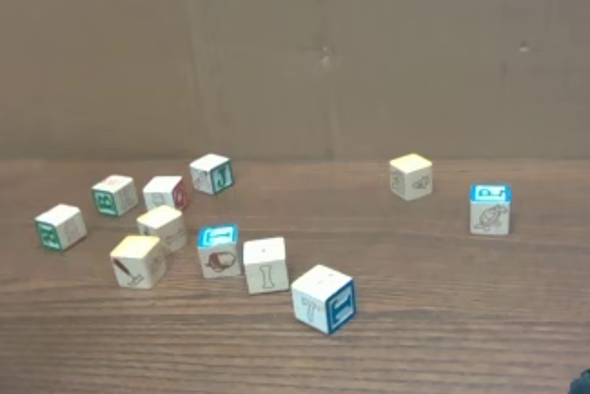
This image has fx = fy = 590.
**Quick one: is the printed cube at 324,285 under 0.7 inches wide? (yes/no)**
no

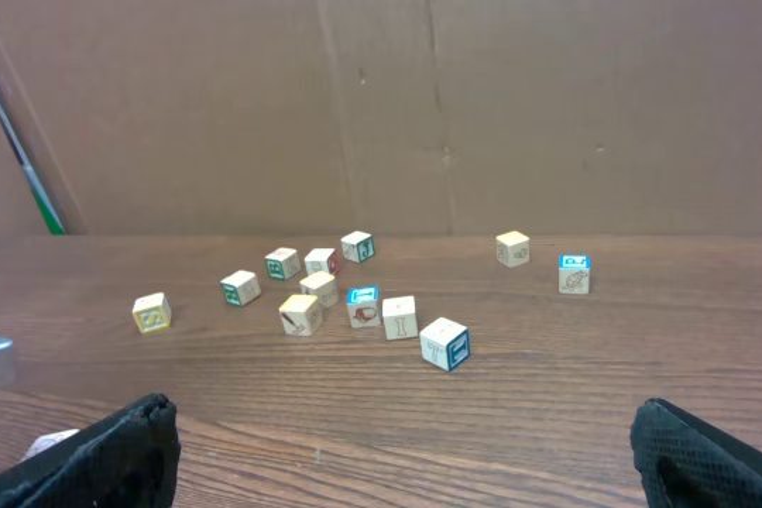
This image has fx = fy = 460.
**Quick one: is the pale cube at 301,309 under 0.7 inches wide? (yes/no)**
no

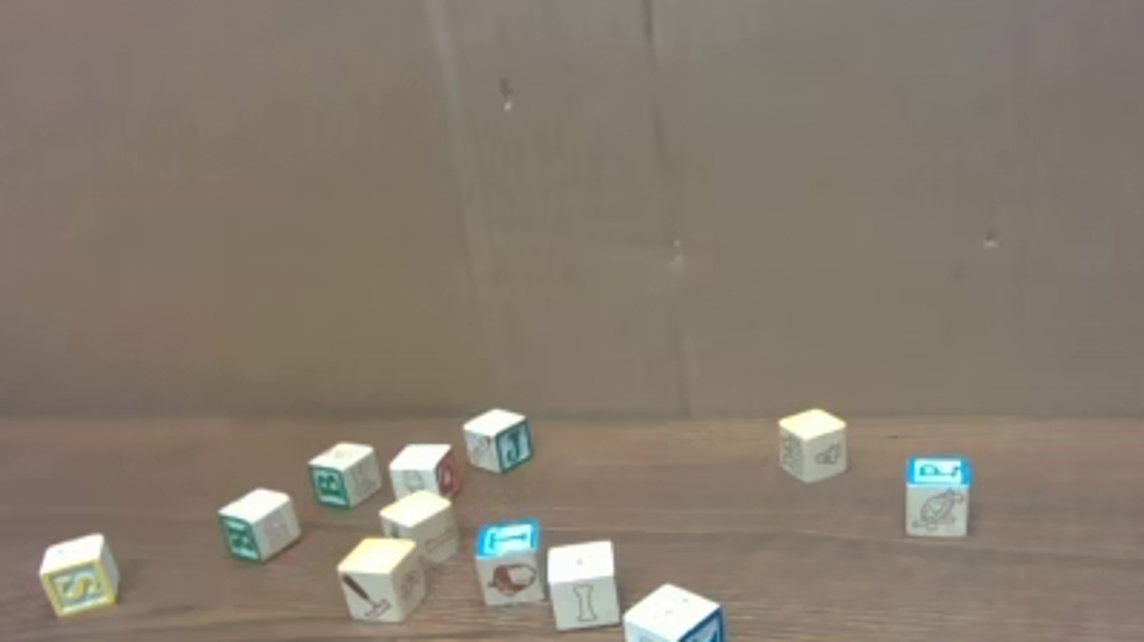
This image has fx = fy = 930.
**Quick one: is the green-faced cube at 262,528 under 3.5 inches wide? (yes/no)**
yes

